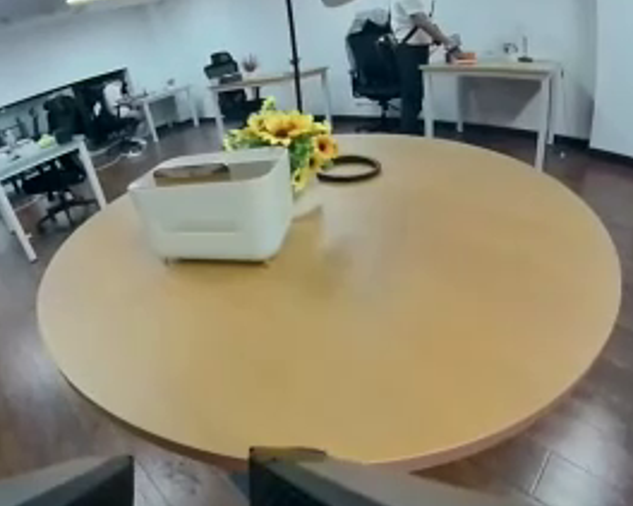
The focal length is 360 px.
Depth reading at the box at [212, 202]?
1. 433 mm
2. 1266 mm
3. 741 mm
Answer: 1
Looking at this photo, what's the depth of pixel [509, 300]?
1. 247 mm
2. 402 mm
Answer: 2
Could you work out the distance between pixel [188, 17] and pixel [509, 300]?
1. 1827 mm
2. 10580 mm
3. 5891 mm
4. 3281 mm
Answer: 3
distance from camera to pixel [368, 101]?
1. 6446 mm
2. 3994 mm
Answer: 2
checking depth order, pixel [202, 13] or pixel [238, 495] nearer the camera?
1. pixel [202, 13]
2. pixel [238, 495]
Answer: 2
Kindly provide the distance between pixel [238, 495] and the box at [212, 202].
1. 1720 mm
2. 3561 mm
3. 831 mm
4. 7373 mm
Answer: 3
